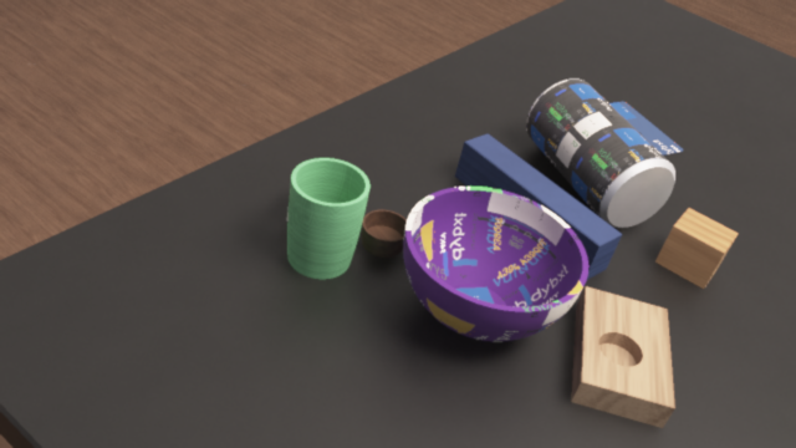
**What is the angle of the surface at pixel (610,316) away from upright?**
90 deg

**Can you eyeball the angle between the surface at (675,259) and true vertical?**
0 deg

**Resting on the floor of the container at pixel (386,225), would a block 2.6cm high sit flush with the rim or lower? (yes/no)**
no

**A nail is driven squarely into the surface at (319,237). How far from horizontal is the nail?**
2 deg

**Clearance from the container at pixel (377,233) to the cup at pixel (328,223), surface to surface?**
0.9cm

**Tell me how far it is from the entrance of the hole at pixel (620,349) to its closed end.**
1.1cm

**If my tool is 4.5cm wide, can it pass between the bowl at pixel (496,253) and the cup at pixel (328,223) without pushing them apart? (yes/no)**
no

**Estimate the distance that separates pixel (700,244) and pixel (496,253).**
15.1cm

